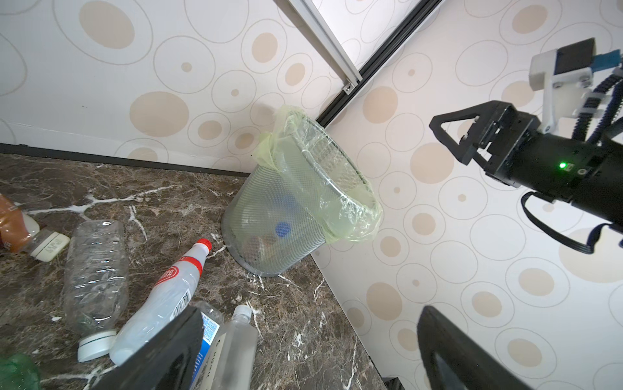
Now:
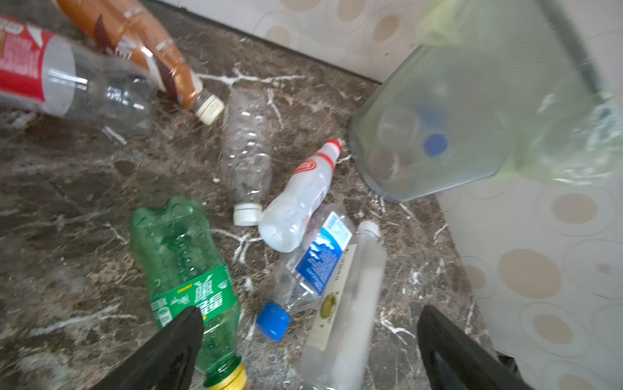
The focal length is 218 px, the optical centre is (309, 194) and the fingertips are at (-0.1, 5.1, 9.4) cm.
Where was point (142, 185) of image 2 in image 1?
out of view
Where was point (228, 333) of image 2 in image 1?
out of view
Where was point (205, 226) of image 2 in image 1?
[30, 381]
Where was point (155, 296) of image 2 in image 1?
out of view
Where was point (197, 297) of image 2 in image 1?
out of view
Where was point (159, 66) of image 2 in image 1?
out of view
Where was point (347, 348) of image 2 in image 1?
out of view
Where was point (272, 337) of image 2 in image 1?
out of view
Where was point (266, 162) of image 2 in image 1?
[122, 282]
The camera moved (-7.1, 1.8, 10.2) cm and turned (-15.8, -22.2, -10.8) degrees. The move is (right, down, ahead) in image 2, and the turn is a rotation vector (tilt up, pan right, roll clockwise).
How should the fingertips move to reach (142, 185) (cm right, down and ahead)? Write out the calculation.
Match in image 1: out of view, so can't triangulate
Depth by eye ≈ 22.1 cm
Right of the camera = (x - centre x) × depth / focal length = (142 - 309) × 22.1 / 218 = -16.9 cm
Down from the camera = (y - centre y) × depth / focal length = (185 - 194) × 22.1 / 218 = -0.9 cm
From the fingertips = (right, down, depth) - fingertips = (-16.9, -0.9, 22.1) - (-0.1, 5.1, 9.4) = (-16.8, -6.0, 12.7) cm
Between the fingers? no
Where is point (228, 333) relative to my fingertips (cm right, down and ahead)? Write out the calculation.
Match in image 1: out of view, so can't triangulate
Depth by eye ≈ 18.0 cm
Right of the camera ≈ -6.7 cm
Down from the camera ≈ 10.7 cm
From the fingertips = (right, down, depth) - fingertips = (-6.7, 10.7, 18.0) - (-0.1, 5.1, 9.4) = (-6.6, 5.6, 8.6) cm
Between the fingers? no
